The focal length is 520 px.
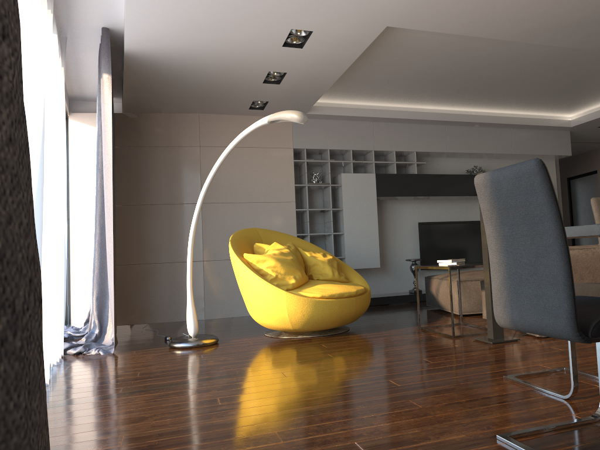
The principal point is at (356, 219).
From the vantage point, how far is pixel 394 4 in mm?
3777

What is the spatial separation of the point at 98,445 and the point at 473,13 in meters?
3.69

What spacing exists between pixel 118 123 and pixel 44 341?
3.85 meters

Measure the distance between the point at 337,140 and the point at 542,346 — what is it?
4.15 metres

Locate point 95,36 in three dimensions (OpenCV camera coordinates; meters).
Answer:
(-2.27, -1.59, 4.47)

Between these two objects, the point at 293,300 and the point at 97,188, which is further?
the point at 97,188

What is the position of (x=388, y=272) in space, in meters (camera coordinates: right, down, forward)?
(0.46, 0.76, 7.41)

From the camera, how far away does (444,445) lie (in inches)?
72.4

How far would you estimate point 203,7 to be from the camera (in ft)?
12.1

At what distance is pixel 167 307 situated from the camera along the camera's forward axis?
6066mm

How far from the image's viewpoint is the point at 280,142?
6.62m

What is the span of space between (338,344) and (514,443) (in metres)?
2.32

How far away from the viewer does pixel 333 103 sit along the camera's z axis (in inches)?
268

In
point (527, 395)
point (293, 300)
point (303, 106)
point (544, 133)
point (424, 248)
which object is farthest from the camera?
point (544, 133)

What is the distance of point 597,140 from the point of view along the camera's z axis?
922 cm

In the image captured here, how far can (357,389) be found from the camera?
265 centimetres

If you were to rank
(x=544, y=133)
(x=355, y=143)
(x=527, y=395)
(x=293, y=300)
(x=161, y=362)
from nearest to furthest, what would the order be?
1. (x=527, y=395)
2. (x=161, y=362)
3. (x=293, y=300)
4. (x=355, y=143)
5. (x=544, y=133)

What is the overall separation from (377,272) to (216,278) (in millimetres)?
2291

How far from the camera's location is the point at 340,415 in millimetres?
2245

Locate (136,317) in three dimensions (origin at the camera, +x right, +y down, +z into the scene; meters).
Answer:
(-2.56, 1.14, 5.99)

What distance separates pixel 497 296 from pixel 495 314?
0.07 metres

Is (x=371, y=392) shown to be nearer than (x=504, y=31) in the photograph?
Yes

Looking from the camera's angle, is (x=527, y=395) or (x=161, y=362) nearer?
(x=527, y=395)
